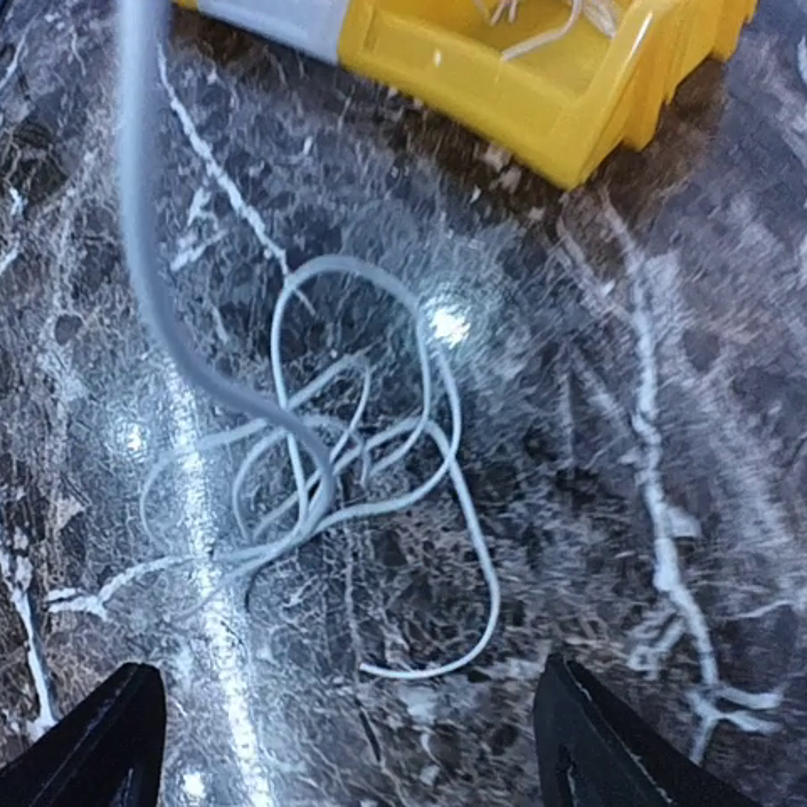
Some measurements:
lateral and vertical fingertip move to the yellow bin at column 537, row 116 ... 0.062 m right; 0.101 m up
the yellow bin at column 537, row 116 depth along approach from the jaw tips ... 0.130 m
